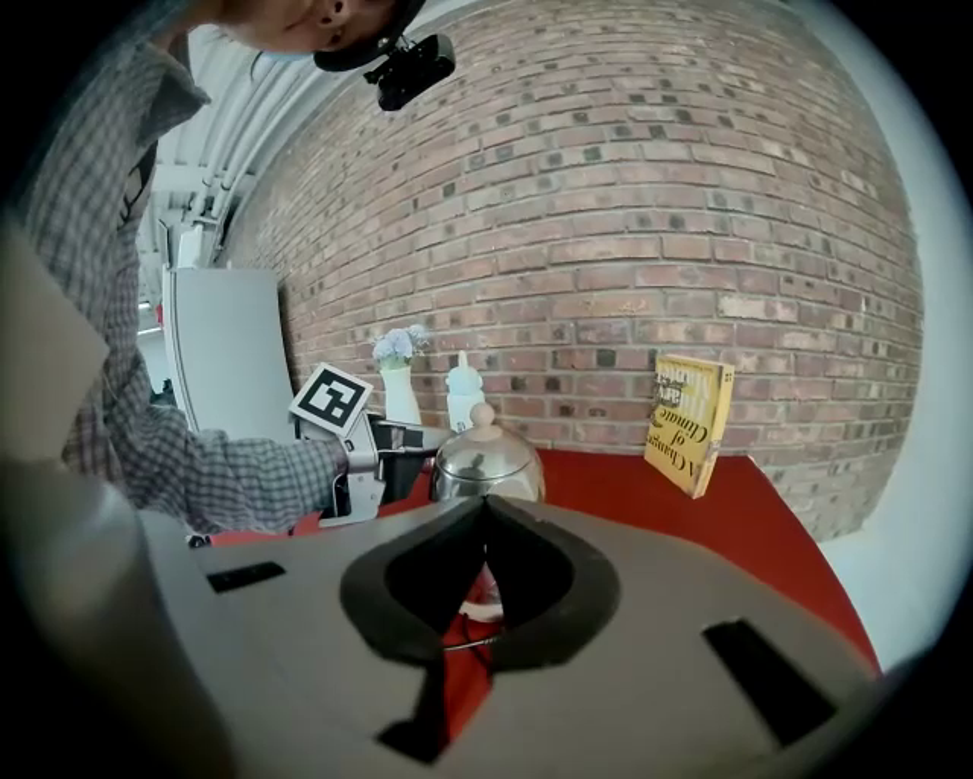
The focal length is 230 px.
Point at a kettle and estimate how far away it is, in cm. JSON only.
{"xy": [484, 461], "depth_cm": 19.6}
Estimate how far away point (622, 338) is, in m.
0.44
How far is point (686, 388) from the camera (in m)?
0.33
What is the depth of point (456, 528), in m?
0.08
